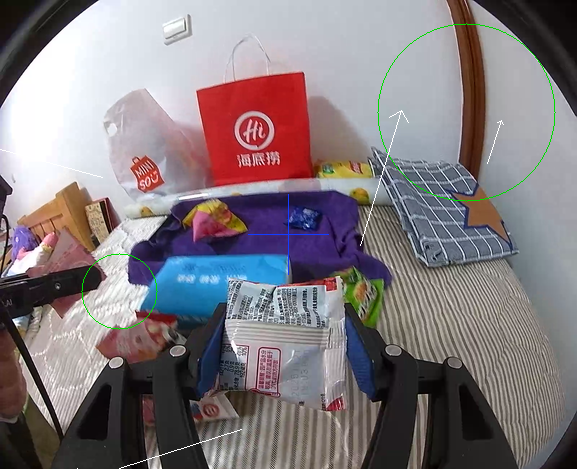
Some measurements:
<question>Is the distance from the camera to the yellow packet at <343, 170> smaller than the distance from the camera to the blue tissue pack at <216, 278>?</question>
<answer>No.</answer>
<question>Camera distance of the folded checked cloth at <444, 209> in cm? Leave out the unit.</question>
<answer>34</answer>
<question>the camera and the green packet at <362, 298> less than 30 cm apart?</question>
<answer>Yes.</answer>
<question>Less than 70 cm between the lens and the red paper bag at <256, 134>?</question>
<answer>Yes.</answer>
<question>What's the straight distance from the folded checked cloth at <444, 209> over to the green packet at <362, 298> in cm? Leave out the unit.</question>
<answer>28</answer>
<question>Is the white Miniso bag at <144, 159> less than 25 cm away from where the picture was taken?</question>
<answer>No.</answer>
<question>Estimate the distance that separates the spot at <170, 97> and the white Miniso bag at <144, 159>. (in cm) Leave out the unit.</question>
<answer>23</answer>
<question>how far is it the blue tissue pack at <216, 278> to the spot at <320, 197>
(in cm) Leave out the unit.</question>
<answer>27</answer>
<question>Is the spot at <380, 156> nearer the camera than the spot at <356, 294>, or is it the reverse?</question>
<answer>spot at <356, 294></answer>
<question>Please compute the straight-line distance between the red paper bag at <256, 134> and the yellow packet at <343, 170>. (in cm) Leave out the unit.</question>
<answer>21</answer>
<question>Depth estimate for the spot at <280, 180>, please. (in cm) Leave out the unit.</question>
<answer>44</answer>
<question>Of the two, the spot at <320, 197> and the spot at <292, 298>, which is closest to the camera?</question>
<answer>spot at <292, 298></answer>
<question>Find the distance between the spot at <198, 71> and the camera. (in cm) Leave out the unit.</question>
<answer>41</answer>
